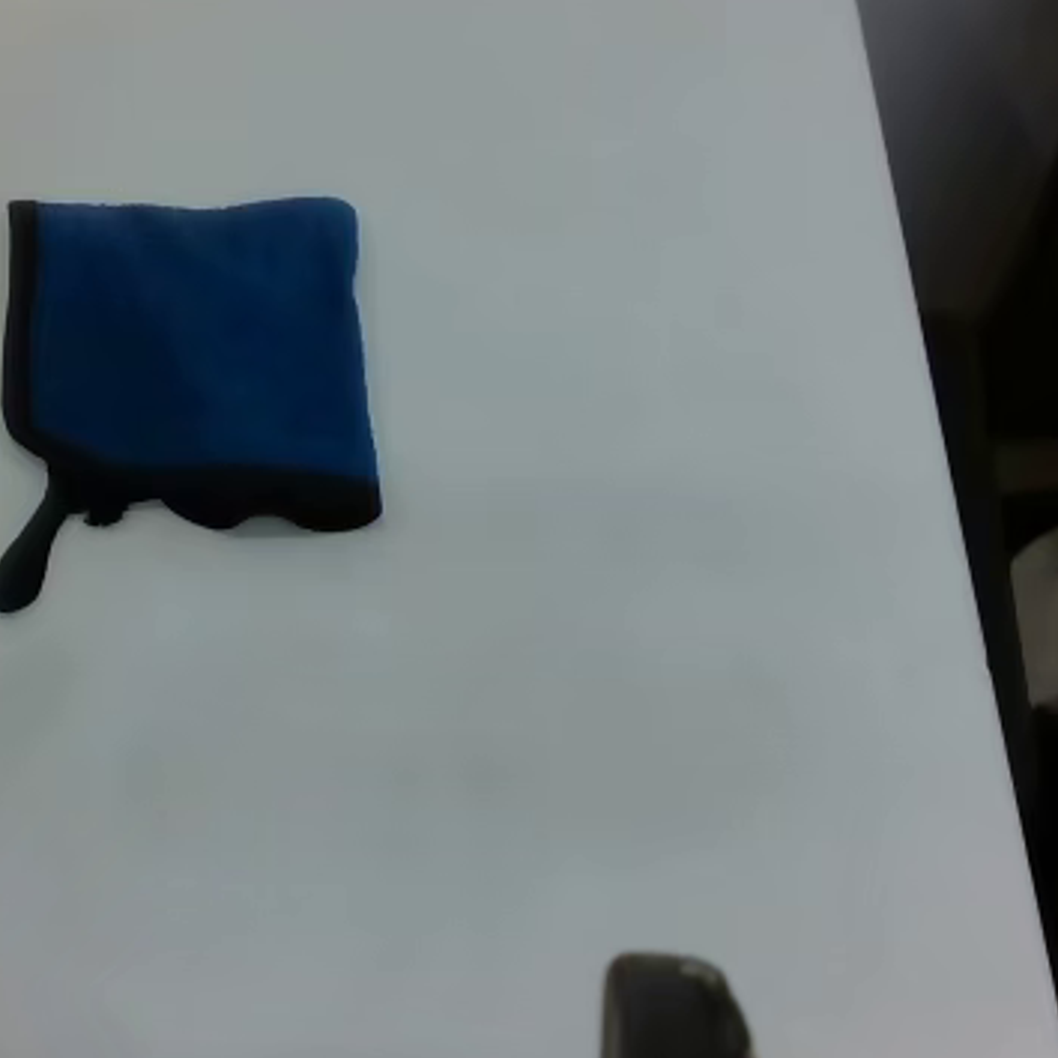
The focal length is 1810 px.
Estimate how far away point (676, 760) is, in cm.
51.0
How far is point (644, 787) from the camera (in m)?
0.506
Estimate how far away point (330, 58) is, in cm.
63.5
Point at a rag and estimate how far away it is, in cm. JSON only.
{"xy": [186, 357], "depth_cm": 56.3}
